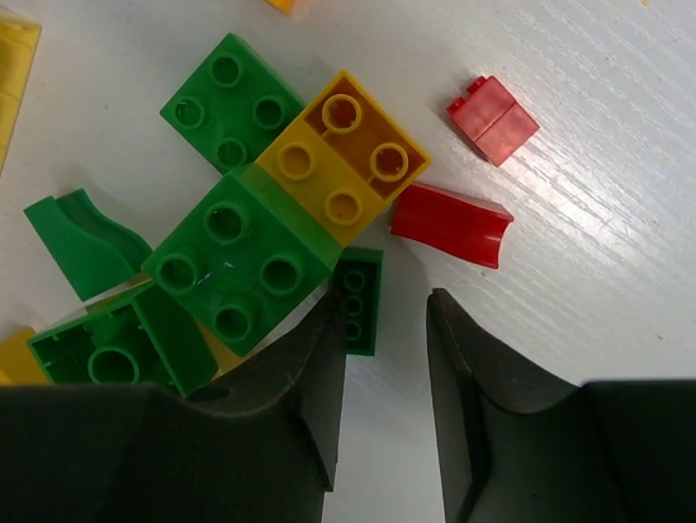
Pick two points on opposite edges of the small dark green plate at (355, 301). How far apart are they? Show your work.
Real size ≈ 3.4 cm
Edges: (352, 355), (360, 247)
Apparent size = sqrt((360 - 352)^2 + (355 - 247)^2) = 108 px
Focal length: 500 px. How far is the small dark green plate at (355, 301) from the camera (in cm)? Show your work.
Distance from the camera = focal length * real size / apparent size = 500 * 3.4 / 108 = 15.7 cm
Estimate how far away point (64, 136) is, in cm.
15.2
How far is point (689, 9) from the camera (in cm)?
14.0
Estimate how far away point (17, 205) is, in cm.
15.7
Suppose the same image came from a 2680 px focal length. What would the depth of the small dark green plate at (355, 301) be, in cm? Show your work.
Distance from the camera = focal length * real size / apparent size = 2680 * 3.4 / 108 = 84.4 cm
